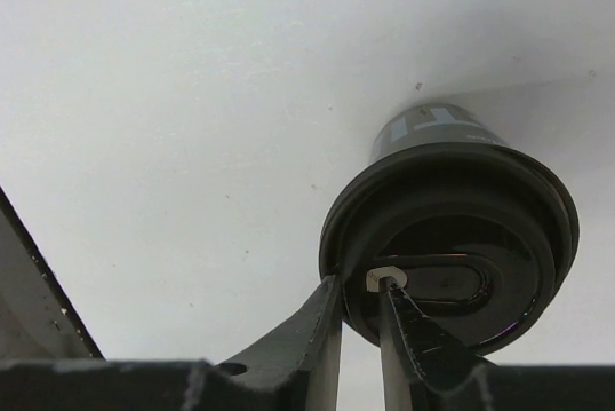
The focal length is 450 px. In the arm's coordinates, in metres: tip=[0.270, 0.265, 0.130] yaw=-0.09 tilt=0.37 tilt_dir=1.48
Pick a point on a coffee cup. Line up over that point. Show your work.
Coffee cup: at (449, 226)
Spot straight below the gripper: (359, 284)
Offset right in the image ≈ 0.028 m
Offset up in the image ≈ 0.023 m
Image right, in the arm's axes = (cos(yaw), sin(yaw)) = (cos(-0.09), sin(-0.09)) = (0.996, -0.090)
Image up, in the arm's axes = (-sin(yaw), cos(yaw)) = (0.090, 0.996)
Move = offset right · image right + offset up · image up = 0.028 · (0.996, -0.090) + 0.023 · (0.090, 0.996) = (0.030, 0.020) m
Target = tip + move = (0.270, 0.265) + (0.030, 0.020) = (0.300, 0.285) m
Length of the move = √(0.030² + 0.020²) = 0.036 m
Lined up to begin with (within 0.02 m)? 0.036 ≥ 0.02, so no
